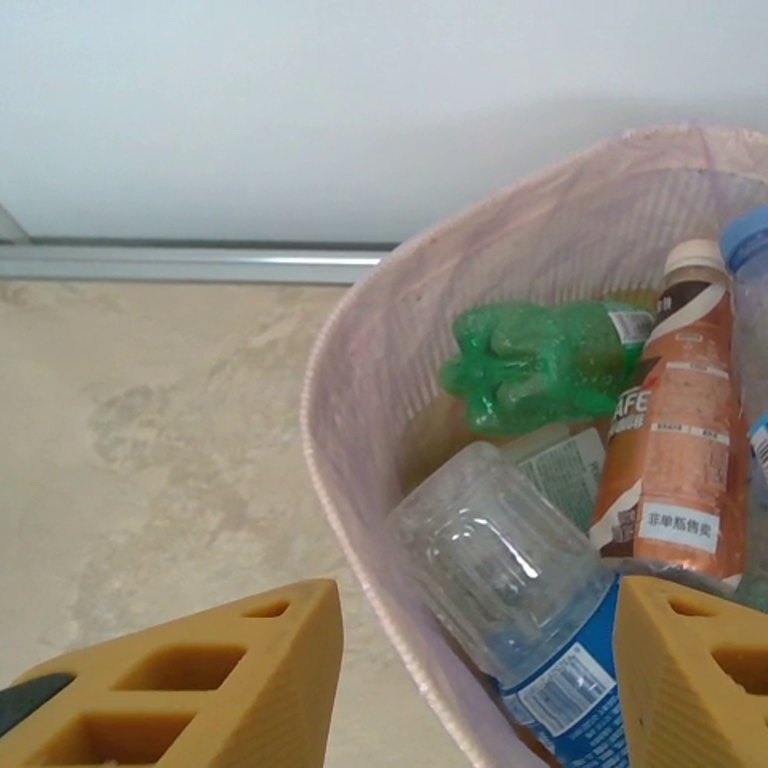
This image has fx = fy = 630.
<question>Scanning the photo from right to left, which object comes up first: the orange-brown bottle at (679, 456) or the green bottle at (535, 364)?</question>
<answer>the orange-brown bottle</answer>
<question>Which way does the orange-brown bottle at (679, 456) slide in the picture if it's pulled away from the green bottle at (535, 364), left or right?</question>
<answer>right</answer>
